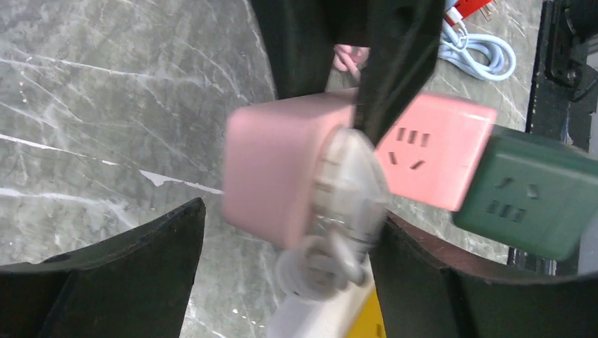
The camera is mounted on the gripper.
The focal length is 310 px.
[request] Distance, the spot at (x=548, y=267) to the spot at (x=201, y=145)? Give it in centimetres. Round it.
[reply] About 46 centimetres.
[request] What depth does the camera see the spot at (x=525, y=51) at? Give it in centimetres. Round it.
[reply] About 42 centimetres.
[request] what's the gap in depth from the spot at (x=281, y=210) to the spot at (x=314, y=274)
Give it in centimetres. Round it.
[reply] About 2 centimetres.
